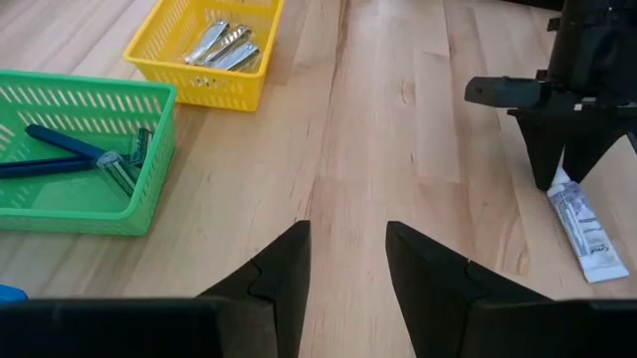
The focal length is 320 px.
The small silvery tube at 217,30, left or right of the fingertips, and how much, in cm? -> 12.6 cm to the left, approximately.
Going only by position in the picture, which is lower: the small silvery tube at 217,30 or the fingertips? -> In the picture, the fingertips appear lower than the small silvery tube at 217,30.
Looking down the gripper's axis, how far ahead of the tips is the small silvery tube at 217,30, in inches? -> 11.5 in from the fingertips.
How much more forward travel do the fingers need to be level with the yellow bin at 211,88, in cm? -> I'd say 19.1 cm.
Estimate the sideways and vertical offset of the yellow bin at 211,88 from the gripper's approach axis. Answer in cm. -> The gripper should go 10.6 cm to the left and 3.7 cm up.
